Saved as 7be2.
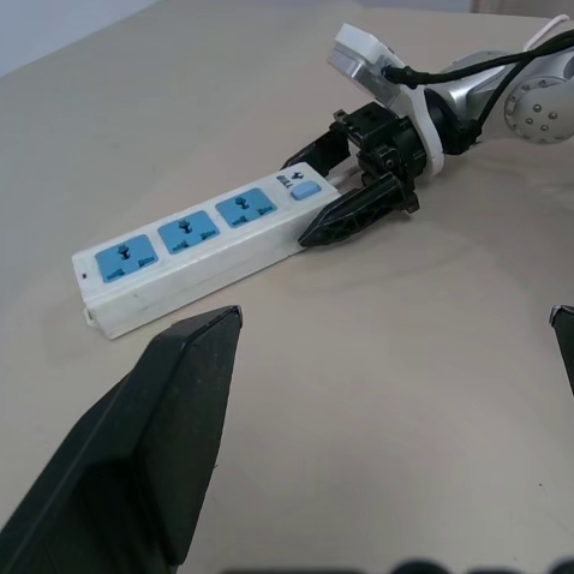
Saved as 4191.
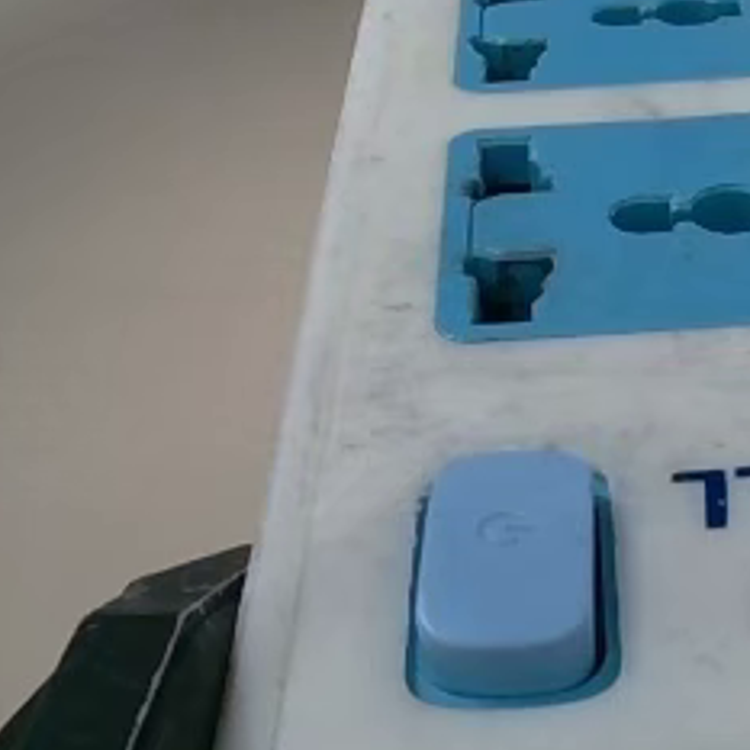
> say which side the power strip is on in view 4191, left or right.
right
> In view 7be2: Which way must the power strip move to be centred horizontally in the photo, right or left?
right
